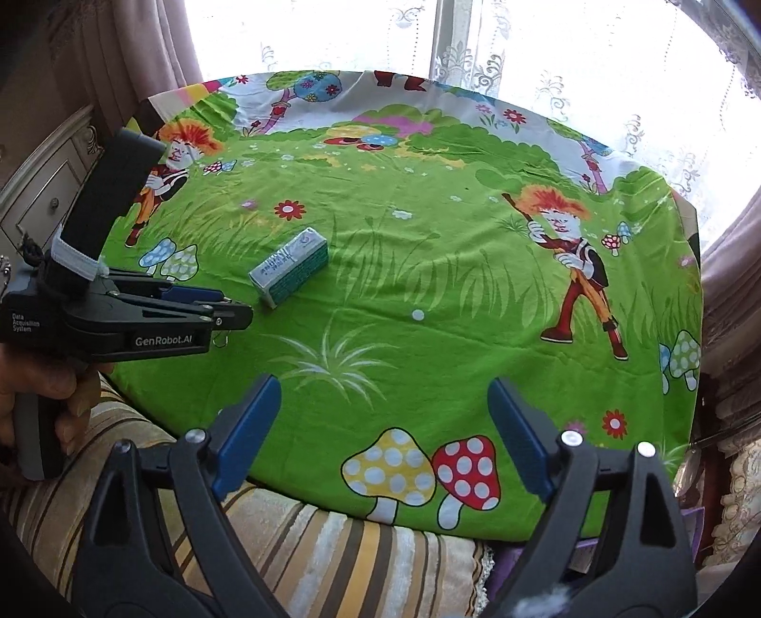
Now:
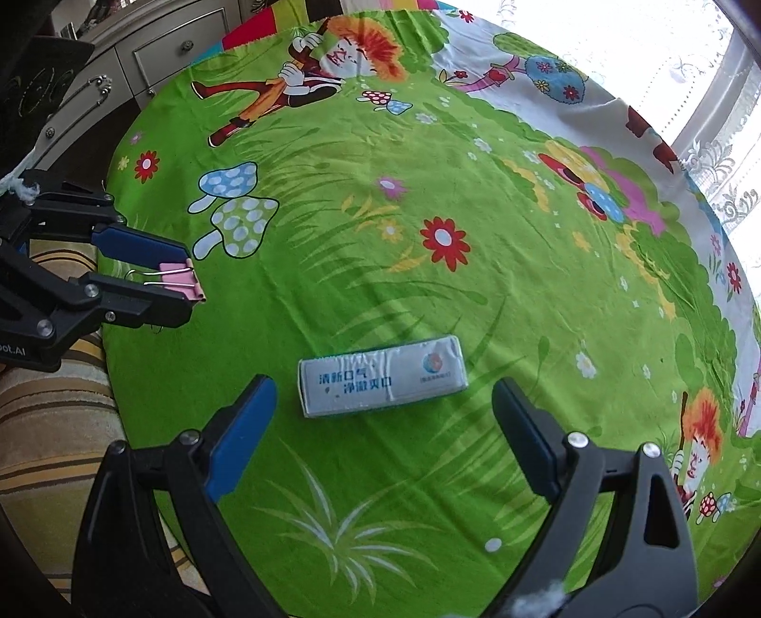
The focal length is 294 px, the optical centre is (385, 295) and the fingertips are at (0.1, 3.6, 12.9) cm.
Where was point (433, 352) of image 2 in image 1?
[302, 237]
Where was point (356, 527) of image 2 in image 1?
[331, 349]
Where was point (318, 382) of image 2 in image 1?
[260, 273]
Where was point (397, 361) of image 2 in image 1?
[288, 247]
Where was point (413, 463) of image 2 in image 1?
[334, 299]
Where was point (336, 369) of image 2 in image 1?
[265, 264]
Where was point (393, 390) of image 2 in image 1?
[294, 257]
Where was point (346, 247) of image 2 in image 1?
[243, 240]
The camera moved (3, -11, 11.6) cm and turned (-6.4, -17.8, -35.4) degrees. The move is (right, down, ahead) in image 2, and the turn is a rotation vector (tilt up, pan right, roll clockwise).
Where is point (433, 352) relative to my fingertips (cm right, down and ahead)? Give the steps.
In image 1: (302, 237)
Lens distortion: small
With the camera's turn undone = (302, 237) rotated by (6.4, 17.8, 35.4) degrees = (448, 194)
Parallax in y = 194 - 352 = -158 px
Pixels from centre = 194 - 295 = -101 px
Depth = (focal length * move down - pixels from centre * move ahead) / parallax = (294 * (-11) - (-101) * 11.6) / (-158) = (-3234 - (-1171.6)) / (-158) = -2062.4 / (-158) = 13.1 cm
Right of the camera = (x - centre x) * depth / focal length = (433 - 385) * 13.1 / 294 = 2.1 cm
Down from the camera = (y - centre y) * depth / focal length = (352 - 295) * 13.1 / 294 = 2.5 cm
From the fingertips = (right, down, depth) - fingertips = (2.1, 2.5, 13.1) - (0.1, 3.6, 12.9) = (2.0, -1.1, 0.2) cm
Between the fingers? maybe
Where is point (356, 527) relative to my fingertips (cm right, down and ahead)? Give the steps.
In image 1: (331, 349)
Lens distortion: too large to triangulate
Depth ≈ 11.2 cm
Right of the camera ≈ -1.4 cm
Down from the camera ≈ 11.7 cm
From the fingertips = (right, down, depth) - fingertips = (-1.4, 11.7, 11.2) - (0.1, 3.6, 12.9) = (-1.5, 8.1, -1.7) cm
Between the fingers? no
